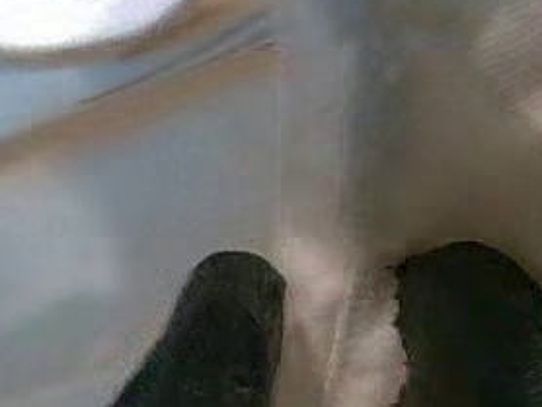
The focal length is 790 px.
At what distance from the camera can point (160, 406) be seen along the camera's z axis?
2.68 inches

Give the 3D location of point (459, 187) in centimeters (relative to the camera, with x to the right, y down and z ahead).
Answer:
(2.0, -0.2, 8.3)

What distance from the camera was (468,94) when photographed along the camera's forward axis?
0.07 meters

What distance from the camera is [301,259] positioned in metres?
0.10

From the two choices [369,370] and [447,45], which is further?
[369,370]

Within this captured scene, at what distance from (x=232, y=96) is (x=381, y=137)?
0.03m

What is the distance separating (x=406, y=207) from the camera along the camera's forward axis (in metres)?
0.09

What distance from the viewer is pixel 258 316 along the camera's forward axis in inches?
3.05

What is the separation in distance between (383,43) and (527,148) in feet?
0.06

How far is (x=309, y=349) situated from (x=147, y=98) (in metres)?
0.04

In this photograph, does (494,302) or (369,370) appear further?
(369,370)

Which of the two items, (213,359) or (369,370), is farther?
(369,370)

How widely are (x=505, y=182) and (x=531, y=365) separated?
2.0cm

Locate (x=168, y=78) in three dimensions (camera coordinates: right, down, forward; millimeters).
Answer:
(-15, -18, 115)

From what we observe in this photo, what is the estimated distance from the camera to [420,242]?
0.295ft

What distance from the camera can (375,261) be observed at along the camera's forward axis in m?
0.10

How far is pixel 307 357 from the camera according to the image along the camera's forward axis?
10.3 cm

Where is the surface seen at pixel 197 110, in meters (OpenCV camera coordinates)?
(-0.011, -0.014, 0.116)

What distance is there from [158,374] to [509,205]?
0.04m

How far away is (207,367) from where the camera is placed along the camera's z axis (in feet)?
0.23
